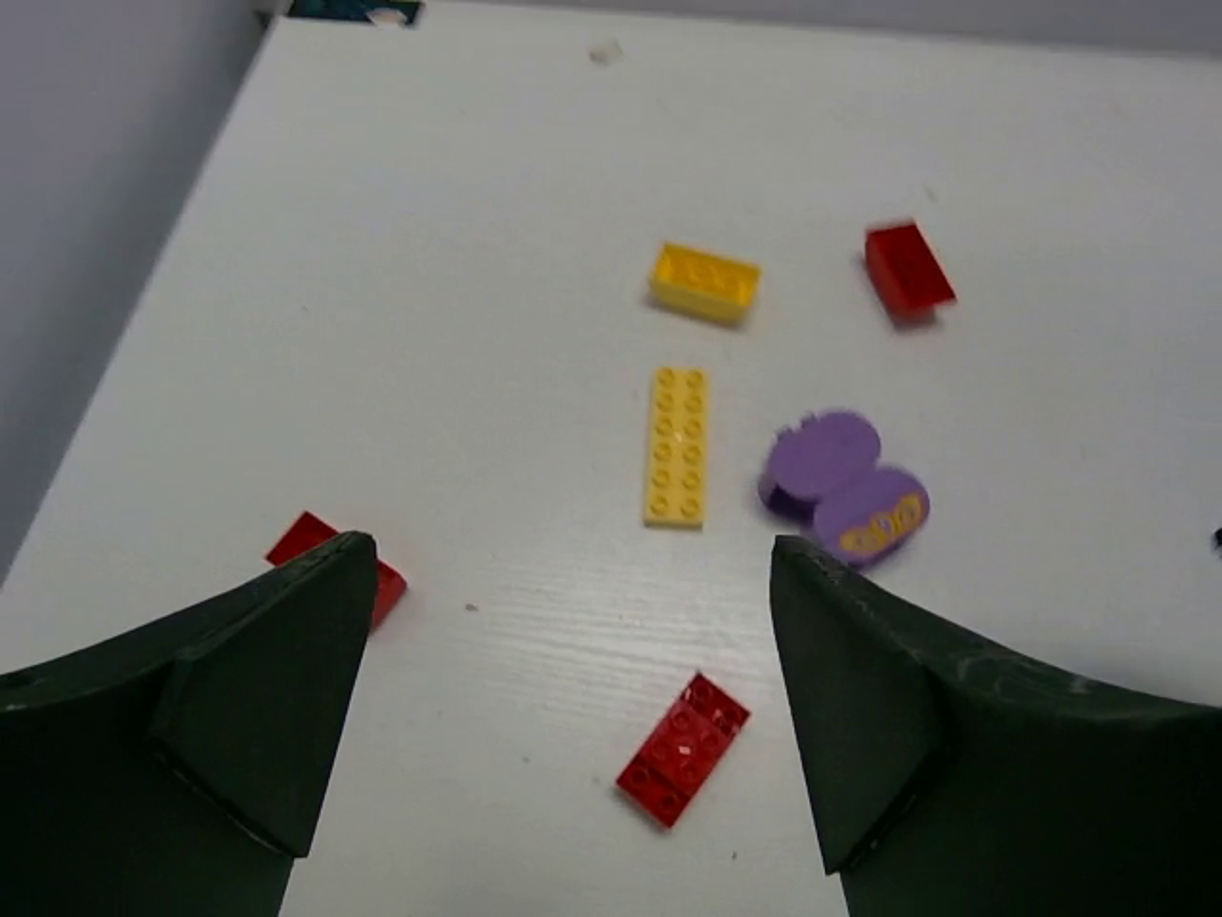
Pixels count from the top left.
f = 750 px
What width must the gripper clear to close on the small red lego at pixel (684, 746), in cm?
3.0 centimeters.
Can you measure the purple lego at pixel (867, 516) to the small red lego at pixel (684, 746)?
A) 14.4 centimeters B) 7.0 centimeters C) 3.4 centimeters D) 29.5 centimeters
A
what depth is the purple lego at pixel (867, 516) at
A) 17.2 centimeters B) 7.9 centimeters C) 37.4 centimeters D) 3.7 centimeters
C
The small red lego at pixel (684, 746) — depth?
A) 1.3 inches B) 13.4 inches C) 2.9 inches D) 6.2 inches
B
